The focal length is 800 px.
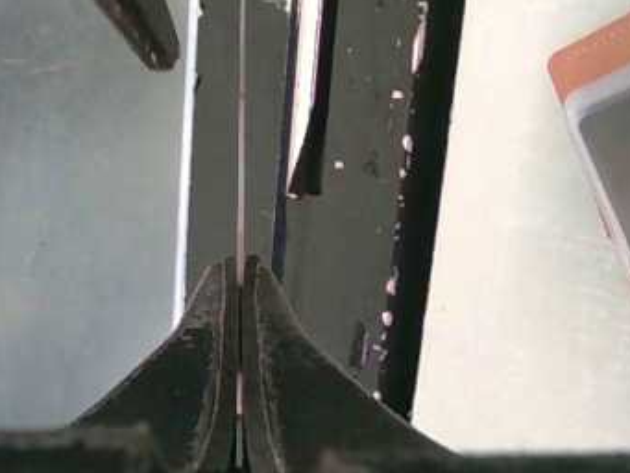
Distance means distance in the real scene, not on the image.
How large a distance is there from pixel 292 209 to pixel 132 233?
11.8cm

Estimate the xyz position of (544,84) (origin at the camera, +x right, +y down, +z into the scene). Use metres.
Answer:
(0.070, -0.047, 0.251)

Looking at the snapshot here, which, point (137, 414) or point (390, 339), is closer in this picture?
point (137, 414)

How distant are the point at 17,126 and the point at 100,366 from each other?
0.16m

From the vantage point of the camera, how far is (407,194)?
29.2cm

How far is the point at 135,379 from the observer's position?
9.1 centimetres

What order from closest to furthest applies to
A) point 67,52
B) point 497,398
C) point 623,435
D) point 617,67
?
point 617,67
point 623,435
point 497,398
point 67,52

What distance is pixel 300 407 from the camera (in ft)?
0.28

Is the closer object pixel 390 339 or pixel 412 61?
pixel 412 61

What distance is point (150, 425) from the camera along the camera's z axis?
7.7cm

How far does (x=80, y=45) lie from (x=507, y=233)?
266 millimetres

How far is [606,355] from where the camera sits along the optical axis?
251 mm

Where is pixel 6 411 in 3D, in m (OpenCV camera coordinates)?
(-0.219, 0.123, 0.552)

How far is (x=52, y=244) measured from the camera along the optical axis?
0.47 meters

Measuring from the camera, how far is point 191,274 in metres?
0.38

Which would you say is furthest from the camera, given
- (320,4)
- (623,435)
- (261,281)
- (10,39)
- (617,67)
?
(10,39)

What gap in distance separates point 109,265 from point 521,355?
242 mm

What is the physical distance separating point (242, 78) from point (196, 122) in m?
0.04

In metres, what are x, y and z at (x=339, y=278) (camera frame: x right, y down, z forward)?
(0.009, 0.016, 0.319)

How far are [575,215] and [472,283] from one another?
0.148 ft

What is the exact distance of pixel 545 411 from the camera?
26.8cm

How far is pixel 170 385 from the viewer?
89 millimetres

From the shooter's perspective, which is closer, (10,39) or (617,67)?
(617,67)
